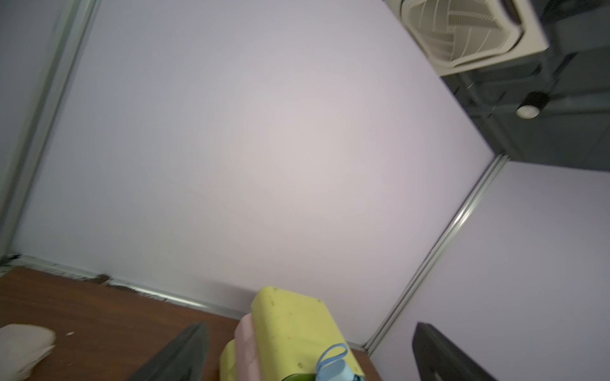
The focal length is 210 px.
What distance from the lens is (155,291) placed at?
599 mm

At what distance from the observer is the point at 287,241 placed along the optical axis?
68.2 centimetres

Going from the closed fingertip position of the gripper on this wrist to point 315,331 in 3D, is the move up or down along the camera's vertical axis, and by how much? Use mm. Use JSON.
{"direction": "down", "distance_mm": 187}

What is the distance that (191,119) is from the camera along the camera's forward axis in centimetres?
50.4

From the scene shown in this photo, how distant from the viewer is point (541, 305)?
598 millimetres

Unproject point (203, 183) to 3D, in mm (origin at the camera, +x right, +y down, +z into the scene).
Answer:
(-264, -56, 556)

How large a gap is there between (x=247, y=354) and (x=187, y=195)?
379 millimetres

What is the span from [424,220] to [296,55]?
71.0 centimetres

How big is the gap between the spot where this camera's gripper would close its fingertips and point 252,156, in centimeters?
52.6

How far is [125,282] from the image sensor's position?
57.0 centimetres

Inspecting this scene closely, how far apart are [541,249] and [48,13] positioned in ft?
4.107

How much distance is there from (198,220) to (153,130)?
0.228 m

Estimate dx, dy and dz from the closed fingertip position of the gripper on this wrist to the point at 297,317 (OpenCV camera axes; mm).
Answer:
(-16, 162, 344)

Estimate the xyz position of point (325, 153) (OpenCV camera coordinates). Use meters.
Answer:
(0.059, -0.146, 0.632)

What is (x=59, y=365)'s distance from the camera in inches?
14.17

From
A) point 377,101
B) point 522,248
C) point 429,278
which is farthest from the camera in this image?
point 429,278

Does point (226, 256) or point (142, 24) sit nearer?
point (142, 24)

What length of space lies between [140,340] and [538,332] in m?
1.006

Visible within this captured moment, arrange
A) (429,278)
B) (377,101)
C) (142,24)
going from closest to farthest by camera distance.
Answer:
(142,24) → (377,101) → (429,278)

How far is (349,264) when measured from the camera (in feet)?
2.609

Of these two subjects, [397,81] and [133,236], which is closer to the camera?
[133,236]

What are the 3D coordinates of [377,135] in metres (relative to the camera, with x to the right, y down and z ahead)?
(0.225, -0.208, 0.666)

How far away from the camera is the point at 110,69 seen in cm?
43.8

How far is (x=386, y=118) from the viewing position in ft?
2.161

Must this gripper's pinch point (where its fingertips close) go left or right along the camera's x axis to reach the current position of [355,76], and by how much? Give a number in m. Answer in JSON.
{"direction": "right", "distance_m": 0.138}

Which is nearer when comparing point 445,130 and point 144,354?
point 144,354

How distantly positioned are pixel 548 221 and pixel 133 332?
1.172 meters
